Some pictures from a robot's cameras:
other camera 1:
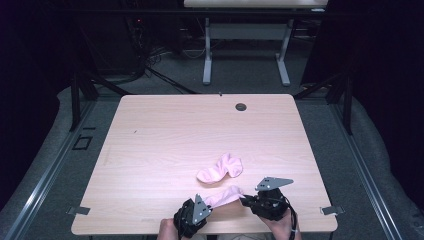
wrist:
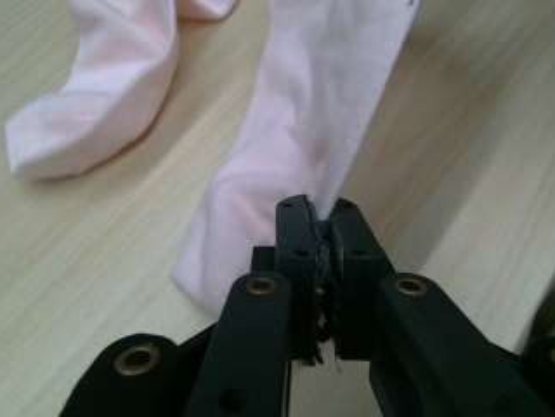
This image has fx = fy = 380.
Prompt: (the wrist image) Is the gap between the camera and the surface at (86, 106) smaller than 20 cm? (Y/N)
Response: Y

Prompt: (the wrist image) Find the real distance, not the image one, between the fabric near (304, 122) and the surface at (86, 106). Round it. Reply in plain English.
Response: The distance from the fabric near (304, 122) to the surface at (86, 106) is 9 cm.

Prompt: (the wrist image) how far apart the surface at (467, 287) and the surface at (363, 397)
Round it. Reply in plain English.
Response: A straight line from the surface at (467, 287) to the surface at (363, 397) would be 5 cm long.

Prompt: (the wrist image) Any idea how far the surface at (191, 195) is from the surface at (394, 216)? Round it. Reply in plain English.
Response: The vector from the surface at (191, 195) to the surface at (394, 216) has a length of 8 cm.

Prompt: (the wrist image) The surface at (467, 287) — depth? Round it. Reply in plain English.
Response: The depth of the surface at (467, 287) is 12 cm.

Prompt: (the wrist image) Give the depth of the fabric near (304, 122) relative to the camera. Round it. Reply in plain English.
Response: From where the picture was taken, the fabric near (304, 122) is about 13 cm away.

